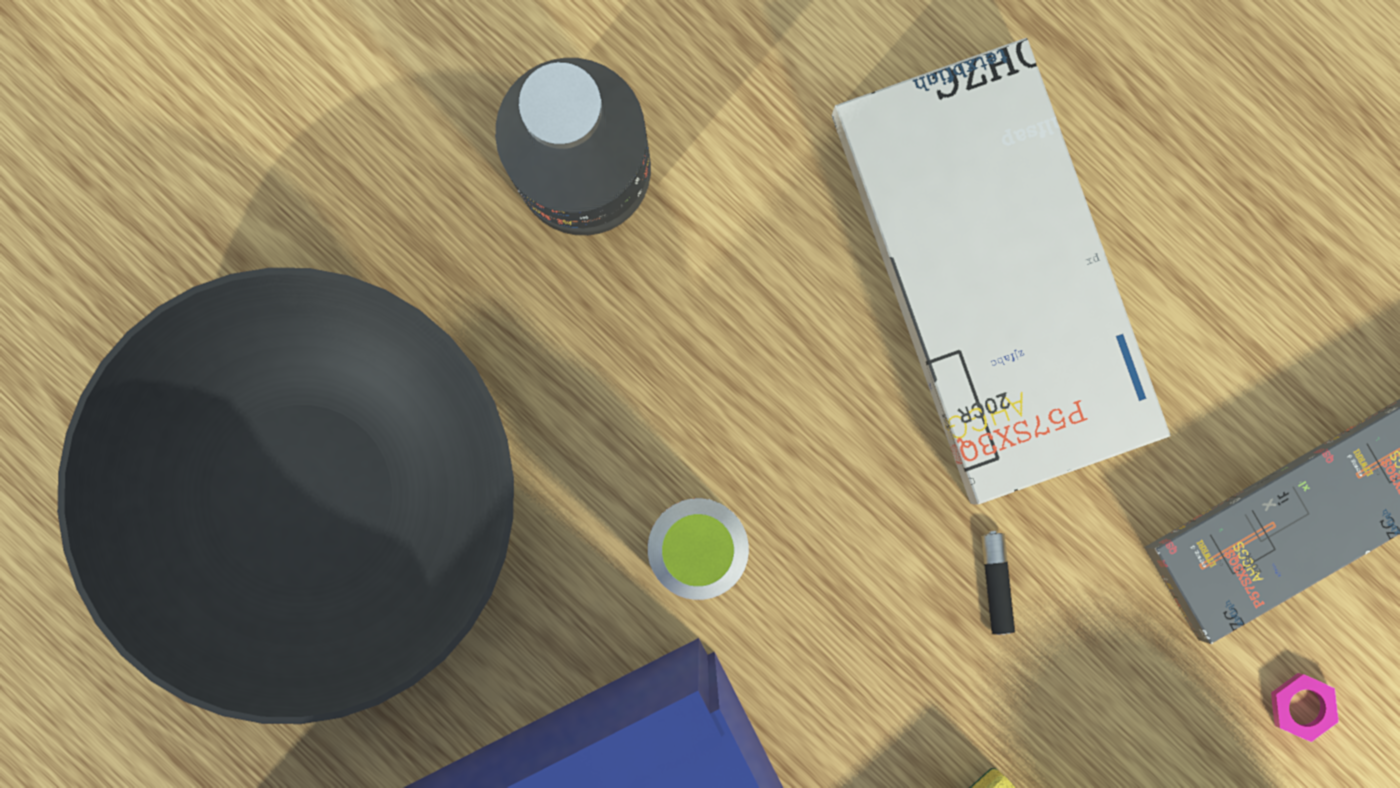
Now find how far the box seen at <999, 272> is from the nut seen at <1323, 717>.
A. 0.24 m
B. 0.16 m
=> A
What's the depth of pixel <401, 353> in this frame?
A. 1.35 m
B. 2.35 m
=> A
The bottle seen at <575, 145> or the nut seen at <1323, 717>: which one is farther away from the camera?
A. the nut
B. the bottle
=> A
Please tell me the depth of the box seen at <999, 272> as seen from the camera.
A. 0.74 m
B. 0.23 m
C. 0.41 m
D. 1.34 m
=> D
